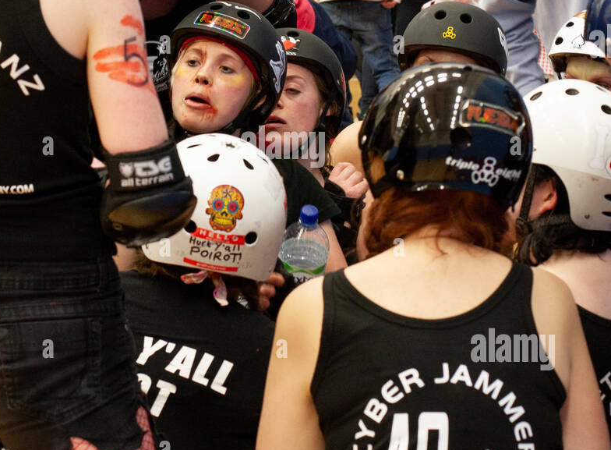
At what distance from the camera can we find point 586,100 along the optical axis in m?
2.78

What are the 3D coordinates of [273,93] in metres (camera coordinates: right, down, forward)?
(-0.10, -0.41, 3.27)

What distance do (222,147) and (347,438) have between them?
1.07 meters

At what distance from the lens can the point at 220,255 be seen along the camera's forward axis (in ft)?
8.24

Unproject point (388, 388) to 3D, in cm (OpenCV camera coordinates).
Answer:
(14, 27, 177)

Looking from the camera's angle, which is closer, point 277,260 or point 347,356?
point 347,356

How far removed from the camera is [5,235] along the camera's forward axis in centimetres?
178

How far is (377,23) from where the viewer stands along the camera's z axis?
718cm

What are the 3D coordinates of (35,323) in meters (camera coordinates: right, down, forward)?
(-0.46, 0.17, 1.78)

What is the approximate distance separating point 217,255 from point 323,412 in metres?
0.76

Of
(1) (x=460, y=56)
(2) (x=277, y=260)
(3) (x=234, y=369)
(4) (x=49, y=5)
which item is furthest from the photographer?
(1) (x=460, y=56)

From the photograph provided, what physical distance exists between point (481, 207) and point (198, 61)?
5.00ft

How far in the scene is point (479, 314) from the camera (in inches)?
70.3

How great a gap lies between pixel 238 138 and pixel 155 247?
0.63m

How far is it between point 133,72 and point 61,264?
36cm

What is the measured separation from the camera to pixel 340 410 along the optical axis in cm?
181

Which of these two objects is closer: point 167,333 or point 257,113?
point 167,333

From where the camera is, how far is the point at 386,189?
1.99 meters

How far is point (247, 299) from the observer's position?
103 inches

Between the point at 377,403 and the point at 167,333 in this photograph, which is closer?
the point at 377,403

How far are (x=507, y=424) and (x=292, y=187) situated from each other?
5.15ft

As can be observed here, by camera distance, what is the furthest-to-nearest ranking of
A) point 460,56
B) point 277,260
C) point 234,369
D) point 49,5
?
point 460,56, point 277,260, point 234,369, point 49,5

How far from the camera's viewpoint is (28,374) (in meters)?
1.77
